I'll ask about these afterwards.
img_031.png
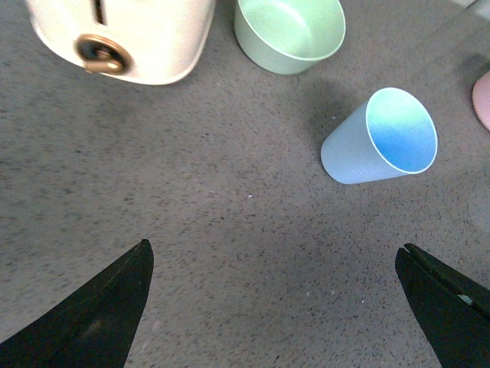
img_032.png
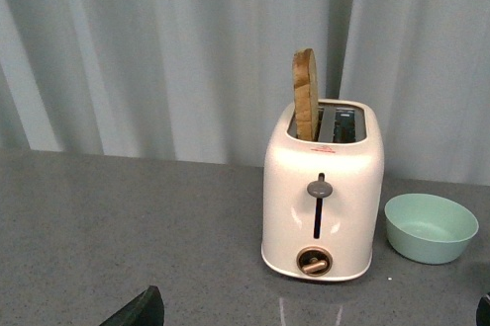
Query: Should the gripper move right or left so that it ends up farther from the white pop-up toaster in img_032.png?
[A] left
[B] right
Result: A
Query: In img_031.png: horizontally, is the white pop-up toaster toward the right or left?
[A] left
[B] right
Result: A
